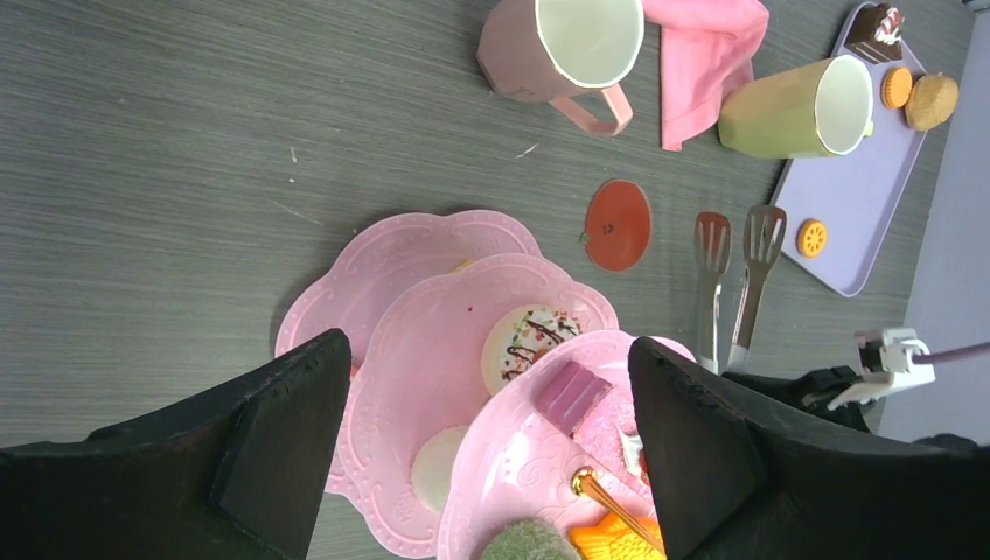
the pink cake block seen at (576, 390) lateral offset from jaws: 0.035 m to the right
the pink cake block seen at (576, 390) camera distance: 0.203 m
